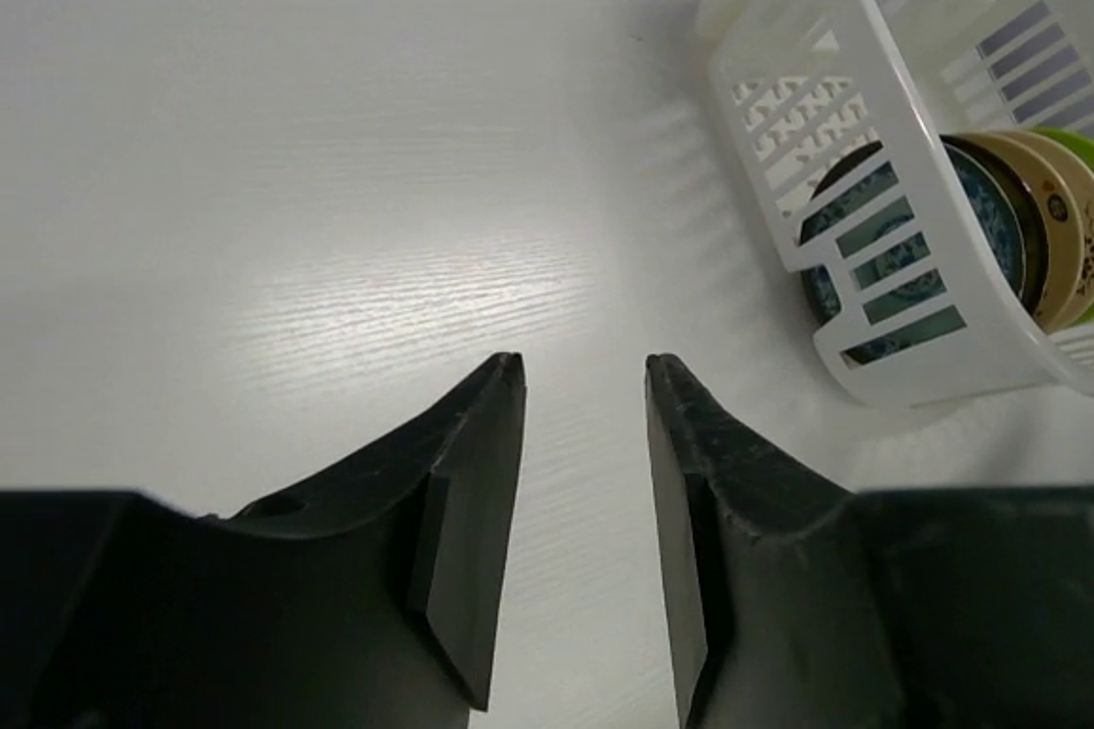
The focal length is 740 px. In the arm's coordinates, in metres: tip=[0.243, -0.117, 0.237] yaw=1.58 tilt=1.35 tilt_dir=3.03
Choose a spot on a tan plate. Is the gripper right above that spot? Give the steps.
Tan plate: pixel (1049, 190)
Where the gripper would land: (362, 511)
Error right in the picture: about 0.351 m
Error up in the picture: about 0.187 m
Picture right, in the arm's axes = (cos(yaw), sin(yaw)) = (cos(1.58), sin(1.58)) = (-0.009, 1.000)
Picture up, in the arm's axes = (-sin(yaw), cos(yaw)) = (-1.000, -0.009)
Move = error right * picture right + error up * picture up = 0.351 * (-0.009, 1.000) + 0.187 * (-1.000, -0.009) = (-0.190, 0.349) m
Goal = tip + move = (0.243, -0.117) + (-0.190, 0.349) = (0.053, 0.232) m
Distance to move = sqrt((-0.190)^2 + 0.349^2) = 0.397 m
Lined up (within 0.02 m)? 0.397 >= 0.02, so no
